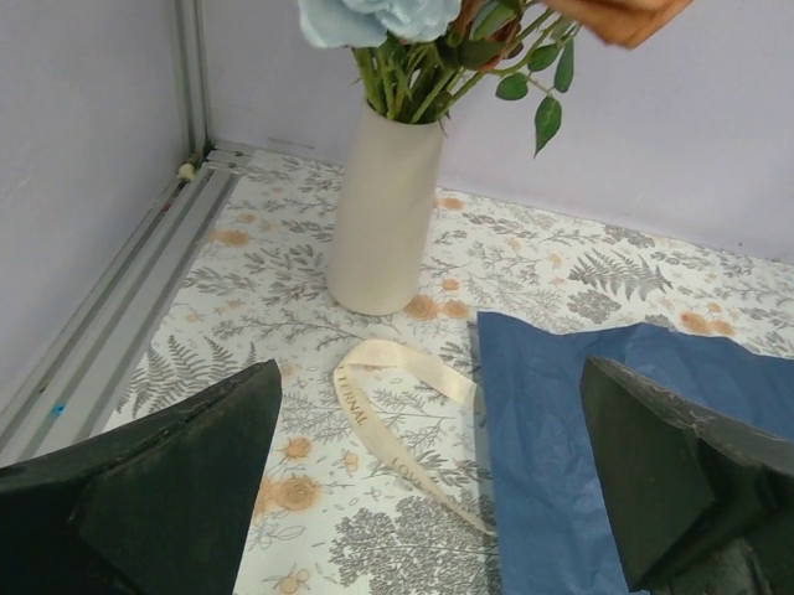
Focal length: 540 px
Of the pale blue bloom and the vase, the camera is closer to the pale blue bloom.
The vase is roughly 9 cm across.
Along the camera's viewing axis, the cream ribbon strip is 51 cm out.
